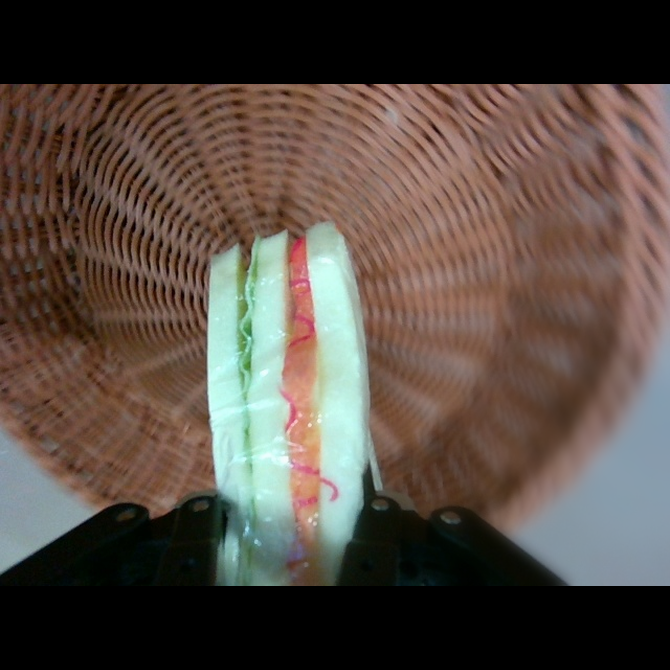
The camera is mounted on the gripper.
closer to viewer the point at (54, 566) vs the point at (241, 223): The point at (54, 566)
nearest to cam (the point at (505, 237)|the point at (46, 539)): The point at (505, 237)
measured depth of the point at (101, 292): 20.7 cm
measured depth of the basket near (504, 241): 17.3 cm
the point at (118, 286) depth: 20.4 cm
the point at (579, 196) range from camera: 13.9 cm
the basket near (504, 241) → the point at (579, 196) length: 3.7 cm
